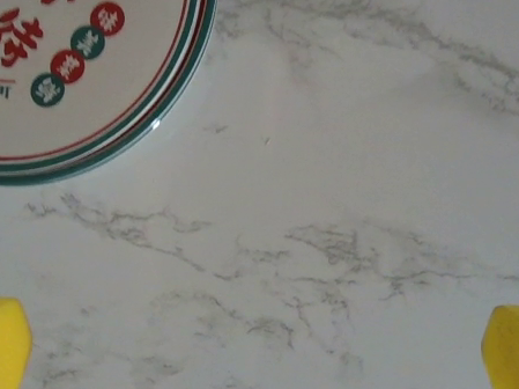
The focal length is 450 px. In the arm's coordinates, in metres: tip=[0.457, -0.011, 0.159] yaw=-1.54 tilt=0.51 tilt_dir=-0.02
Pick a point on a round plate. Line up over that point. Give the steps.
Round plate: at (4, 83)
Where the gripper would land: (252, 240)
Offset right in the image ~ -0.119 m
Offset up in the image ~ 0.077 m
Image right, in the arm's axes = (cos(yaw), sin(yaw)) = (cos(-1.54), sin(-1.54)) = (0.031, -1.000)
Image up, in the arm's axes = (-sin(yaw), cos(yaw)) = (1.000, 0.031)
Move = offset right * image right + offset up * image up = -0.119 * (0.031, -1.000) + 0.077 * (1.000, 0.031) = (0.073, 0.121) m
Target = tip + move = (0.457, -0.011) + (0.073, 0.121) = (0.530, 0.110) m
Distance to move = sqrt(0.073**2 + 0.121**2) = 0.141 m
Already lined up (within 0.02 m)? 0.141 >= 0.02, so no
